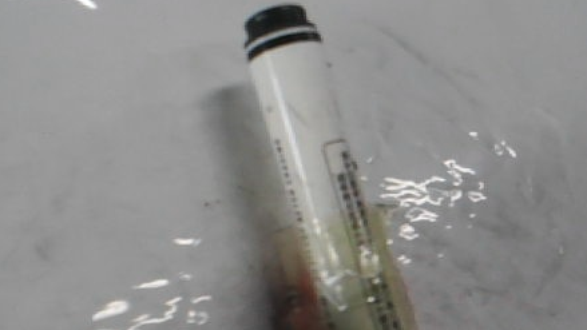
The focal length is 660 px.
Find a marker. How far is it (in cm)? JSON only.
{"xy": [348, 267], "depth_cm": 11.1}
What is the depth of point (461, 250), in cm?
17.9
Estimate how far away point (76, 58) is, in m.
0.129
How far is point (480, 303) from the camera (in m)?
0.179
